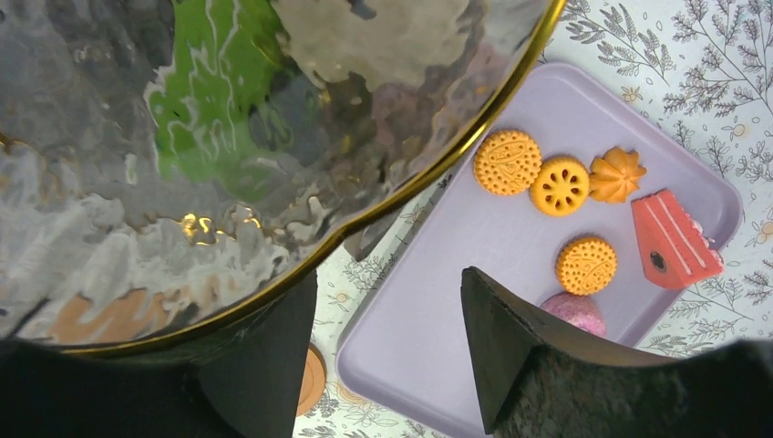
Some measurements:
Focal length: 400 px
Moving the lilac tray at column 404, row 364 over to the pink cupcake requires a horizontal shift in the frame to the right.
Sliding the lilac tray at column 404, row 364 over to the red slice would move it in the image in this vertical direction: up.
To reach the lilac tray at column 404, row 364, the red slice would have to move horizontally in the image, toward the left.
